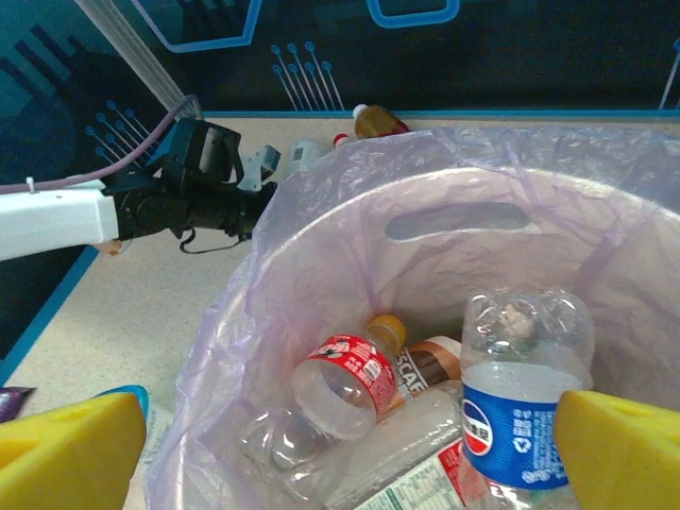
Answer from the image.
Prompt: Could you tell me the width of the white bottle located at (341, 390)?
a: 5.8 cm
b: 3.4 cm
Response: a

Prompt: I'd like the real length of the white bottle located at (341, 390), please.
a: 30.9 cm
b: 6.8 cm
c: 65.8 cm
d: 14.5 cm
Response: d

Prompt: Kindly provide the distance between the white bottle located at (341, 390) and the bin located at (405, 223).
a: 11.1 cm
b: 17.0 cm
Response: a

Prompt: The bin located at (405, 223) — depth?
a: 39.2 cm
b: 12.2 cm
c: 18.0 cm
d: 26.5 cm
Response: d

